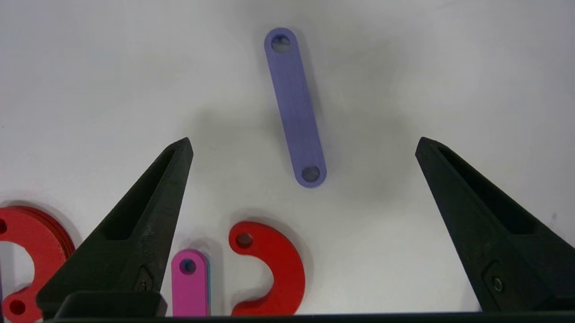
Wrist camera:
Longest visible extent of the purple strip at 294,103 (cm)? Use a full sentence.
Based on the photo, the length of the purple strip at 294,103 is estimated at 8.8 cm.
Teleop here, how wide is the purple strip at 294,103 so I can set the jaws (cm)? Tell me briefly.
The width of the purple strip at 294,103 is 1.8 cm.
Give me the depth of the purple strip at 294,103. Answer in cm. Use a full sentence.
In camera coordinates, the purple strip at 294,103 has a depth of 15.6 cm.
